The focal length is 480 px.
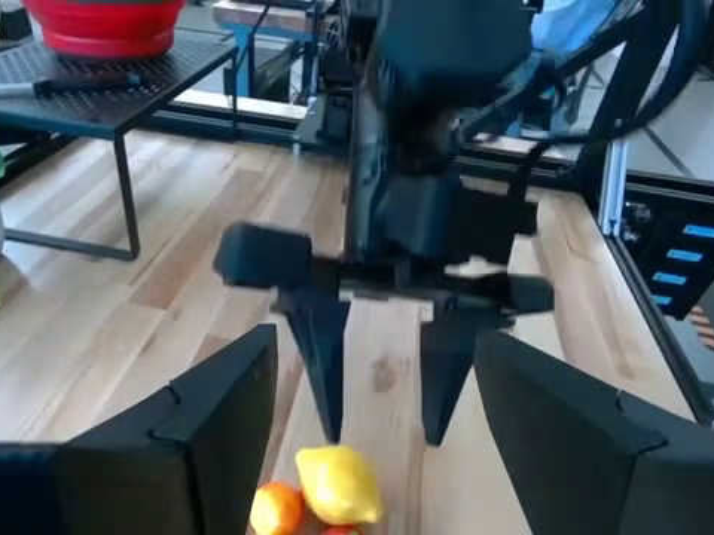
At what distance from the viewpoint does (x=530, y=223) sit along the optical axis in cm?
21.4

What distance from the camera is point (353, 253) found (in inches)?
10.02

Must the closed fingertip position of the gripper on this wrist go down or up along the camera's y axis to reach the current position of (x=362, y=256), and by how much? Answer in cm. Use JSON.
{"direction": "up", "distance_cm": 2.6}

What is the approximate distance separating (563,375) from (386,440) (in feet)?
0.925

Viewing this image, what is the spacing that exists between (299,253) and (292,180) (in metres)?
0.434

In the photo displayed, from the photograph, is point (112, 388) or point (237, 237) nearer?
point (237, 237)

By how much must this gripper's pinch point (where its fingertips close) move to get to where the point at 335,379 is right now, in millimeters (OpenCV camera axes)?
(-15, 36, 130)

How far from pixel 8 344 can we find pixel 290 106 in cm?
60.4

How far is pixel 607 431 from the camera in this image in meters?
0.064

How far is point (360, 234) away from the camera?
0.249m

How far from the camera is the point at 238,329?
41.1 centimetres

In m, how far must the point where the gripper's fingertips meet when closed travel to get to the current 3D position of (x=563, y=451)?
0.045

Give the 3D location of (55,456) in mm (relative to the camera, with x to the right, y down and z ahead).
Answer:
(-23, 14, 35)

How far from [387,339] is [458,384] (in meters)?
0.166

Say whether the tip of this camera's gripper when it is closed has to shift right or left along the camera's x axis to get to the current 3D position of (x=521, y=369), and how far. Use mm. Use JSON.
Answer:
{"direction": "right", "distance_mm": 24}

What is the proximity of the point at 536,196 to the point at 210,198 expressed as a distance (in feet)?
1.455

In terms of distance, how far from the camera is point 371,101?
263 millimetres

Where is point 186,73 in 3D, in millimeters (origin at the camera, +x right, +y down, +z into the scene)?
(-188, -214, 522)

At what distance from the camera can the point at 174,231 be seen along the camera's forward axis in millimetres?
516

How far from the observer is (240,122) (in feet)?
2.457

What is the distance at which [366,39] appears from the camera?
0.875ft

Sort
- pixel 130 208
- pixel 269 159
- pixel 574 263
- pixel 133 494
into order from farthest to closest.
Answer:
pixel 269 159
pixel 574 263
pixel 130 208
pixel 133 494

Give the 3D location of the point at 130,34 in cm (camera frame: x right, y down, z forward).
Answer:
(-24.1, -24.7, 49.8)

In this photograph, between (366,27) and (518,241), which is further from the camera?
(518,241)

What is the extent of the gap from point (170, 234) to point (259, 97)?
63.95 inches

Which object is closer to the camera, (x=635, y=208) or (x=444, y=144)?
(x=444, y=144)

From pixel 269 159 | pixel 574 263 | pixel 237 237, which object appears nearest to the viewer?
pixel 237 237
